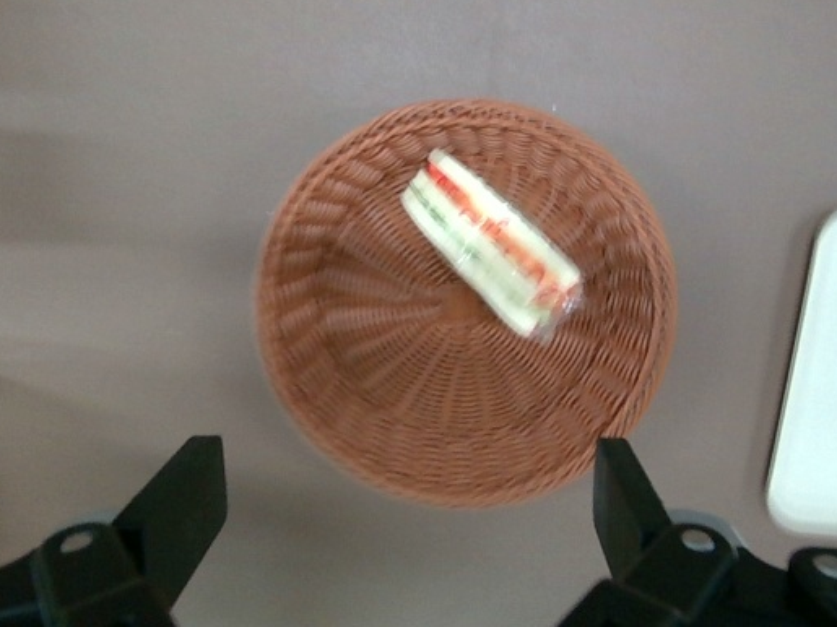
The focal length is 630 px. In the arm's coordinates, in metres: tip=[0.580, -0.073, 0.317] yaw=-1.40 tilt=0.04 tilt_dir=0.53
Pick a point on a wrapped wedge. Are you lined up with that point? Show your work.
Wrapped wedge: at (493, 247)
Going straight down, the gripper lands at: (448, 264)
Error right in the picture ≈ 0.030 m
Error up in the picture ≈ 0.022 m
Picture right, in the arm's axes = (cos(yaw), sin(yaw)) = (cos(-1.40), sin(-1.40)) = (0.170, -0.985)
Picture up, in the arm's axes = (-sin(yaw), cos(yaw)) = (0.985, 0.170)
Move = error right * picture right + error up * picture up = 0.030 * (0.170, -0.985) + 0.022 * (0.985, 0.170) = (0.027, -0.026) m
Goal = tip + move = (0.580, -0.073) + (0.027, -0.026) = (0.607, -0.099) m
Distance to move = sqrt(0.027^2 + (-0.026)^2) = 0.037 m
Lined up (within 0.02 m)? 0.037 >= 0.02, so no
